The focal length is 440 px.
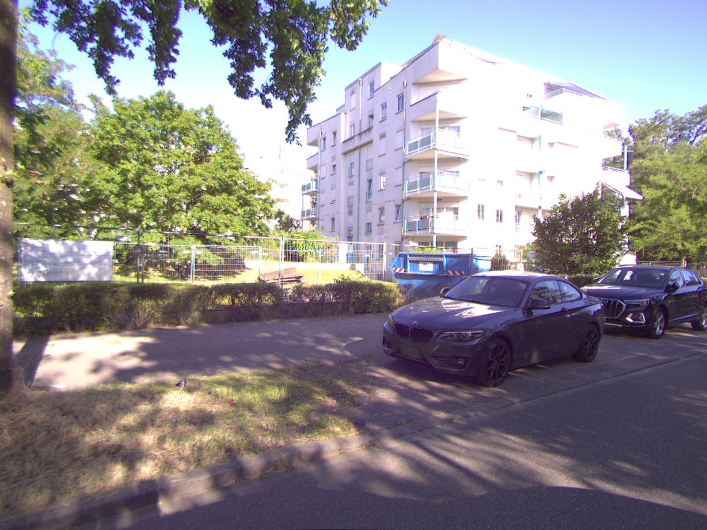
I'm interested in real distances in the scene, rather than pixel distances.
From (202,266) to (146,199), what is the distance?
7.51 m

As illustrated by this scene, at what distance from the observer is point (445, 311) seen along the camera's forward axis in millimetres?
6009

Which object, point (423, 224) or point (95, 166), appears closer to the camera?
point (95, 166)

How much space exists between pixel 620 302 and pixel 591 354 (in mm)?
2921

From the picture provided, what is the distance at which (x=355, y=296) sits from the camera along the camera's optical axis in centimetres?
1208

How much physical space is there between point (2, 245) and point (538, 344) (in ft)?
21.3

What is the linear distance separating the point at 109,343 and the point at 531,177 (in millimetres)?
35782

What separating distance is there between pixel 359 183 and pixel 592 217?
21885 mm

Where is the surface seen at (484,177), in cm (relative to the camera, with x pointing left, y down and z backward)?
(-976, -626, -3274)

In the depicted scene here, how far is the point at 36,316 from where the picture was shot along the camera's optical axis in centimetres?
812

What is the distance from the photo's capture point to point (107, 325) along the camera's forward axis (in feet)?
28.0

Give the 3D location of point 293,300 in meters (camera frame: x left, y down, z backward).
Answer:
(1.59, 0.91, -11.36)

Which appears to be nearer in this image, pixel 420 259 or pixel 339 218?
pixel 420 259

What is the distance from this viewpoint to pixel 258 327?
894 centimetres

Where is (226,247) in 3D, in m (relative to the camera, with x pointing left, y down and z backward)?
(7.09, -0.95, -24.06)

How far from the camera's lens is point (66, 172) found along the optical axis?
20773mm

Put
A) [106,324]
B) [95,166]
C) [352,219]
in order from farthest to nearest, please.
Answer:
[352,219] > [95,166] > [106,324]

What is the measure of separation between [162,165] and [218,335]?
2001 cm

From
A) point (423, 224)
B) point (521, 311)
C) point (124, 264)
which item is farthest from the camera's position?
point (423, 224)

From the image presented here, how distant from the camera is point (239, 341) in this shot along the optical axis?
757 cm

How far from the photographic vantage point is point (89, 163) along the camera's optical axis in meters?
19.8

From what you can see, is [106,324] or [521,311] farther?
[106,324]

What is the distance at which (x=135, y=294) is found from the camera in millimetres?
8652
